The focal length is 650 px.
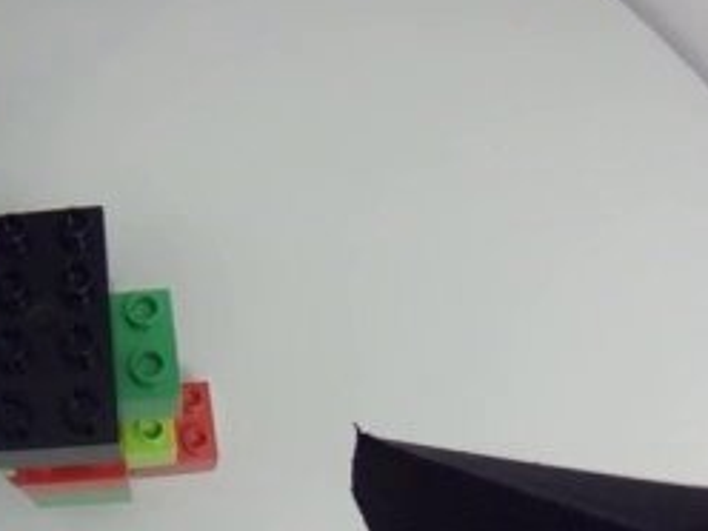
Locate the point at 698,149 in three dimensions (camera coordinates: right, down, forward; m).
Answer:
(0.264, -0.084, 0.434)

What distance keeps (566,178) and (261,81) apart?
7.37 inches

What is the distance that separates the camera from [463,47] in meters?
0.416

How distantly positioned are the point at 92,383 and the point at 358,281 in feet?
0.588

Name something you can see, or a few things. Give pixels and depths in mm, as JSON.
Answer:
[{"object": "black brick", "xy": [52, 318], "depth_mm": 137}]

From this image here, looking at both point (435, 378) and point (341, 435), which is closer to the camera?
point (341, 435)

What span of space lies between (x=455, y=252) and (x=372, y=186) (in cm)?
5.3

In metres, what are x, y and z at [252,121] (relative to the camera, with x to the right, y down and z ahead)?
(-0.052, -0.077, 0.337)

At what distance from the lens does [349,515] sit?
244 millimetres

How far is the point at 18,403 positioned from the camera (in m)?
0.124

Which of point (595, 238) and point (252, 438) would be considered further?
point (595, 238)

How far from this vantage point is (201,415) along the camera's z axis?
0.224m

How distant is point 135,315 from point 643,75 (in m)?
0.450

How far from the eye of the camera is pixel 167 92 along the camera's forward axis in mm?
335

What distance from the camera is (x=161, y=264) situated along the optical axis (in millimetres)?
280

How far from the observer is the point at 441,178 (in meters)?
0.347

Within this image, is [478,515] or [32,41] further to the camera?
[32,41]

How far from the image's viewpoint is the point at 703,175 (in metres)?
0.419
